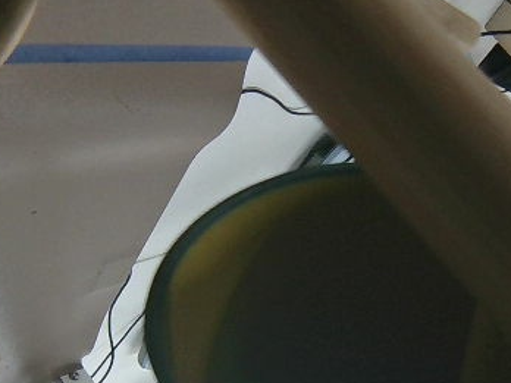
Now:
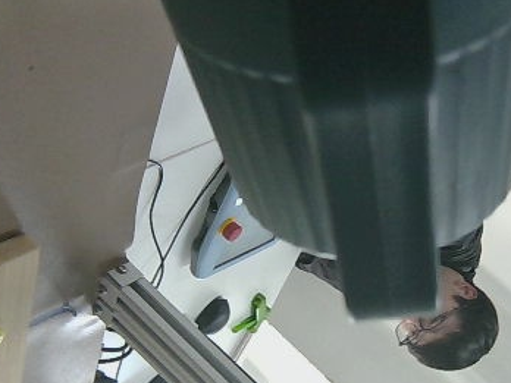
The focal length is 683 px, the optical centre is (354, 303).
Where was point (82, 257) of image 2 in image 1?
[39, 362]
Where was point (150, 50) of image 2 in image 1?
[149, 199]
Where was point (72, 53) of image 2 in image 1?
[76, 202]
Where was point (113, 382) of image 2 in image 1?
out of view
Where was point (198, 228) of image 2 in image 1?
hidden
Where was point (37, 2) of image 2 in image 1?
[56, 163]
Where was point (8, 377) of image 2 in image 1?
out of view
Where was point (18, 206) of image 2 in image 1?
out of view
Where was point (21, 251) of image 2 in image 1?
out of view
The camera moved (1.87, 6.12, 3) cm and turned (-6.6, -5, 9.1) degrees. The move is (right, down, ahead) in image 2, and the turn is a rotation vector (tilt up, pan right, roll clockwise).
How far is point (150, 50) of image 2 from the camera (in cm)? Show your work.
In image 1: (149, 199)
Lens distortion: small
Without the rotation = (149, 199) rotated by (6.6, 5, -9.1) degrees = (189, 150)
Parallax in y = 150 − 50 = 100 px
Pixels from centre = 150 − 303 = -153 px
Depth = (focal length × move down − pixels from centre × move ahead) / parallax = (683 × 6.12 − (-153) × 3) / 100 = (4179.96 − (-459)) / 100 = 4638.96 / 100 = 46.4 cm
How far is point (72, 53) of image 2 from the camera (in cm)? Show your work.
In image 1: (76, 202)
Lens distortion: small
Without the rotation = (76, 202) rotated by (6.6, 5, -9.1) degrees = (120, 165)
Parallax in y = 165 − 53 = 112 px
Pixels from centre = 165 − 303 = -138 px
Depth = (focal length × move down − pixels from centre × move ahead) / parallax = (683 × 6.12 − (-138) × 3) / 112 = (4179.96 − (-414)) / 112 = 4593.96 / 112 = 41.0 cm
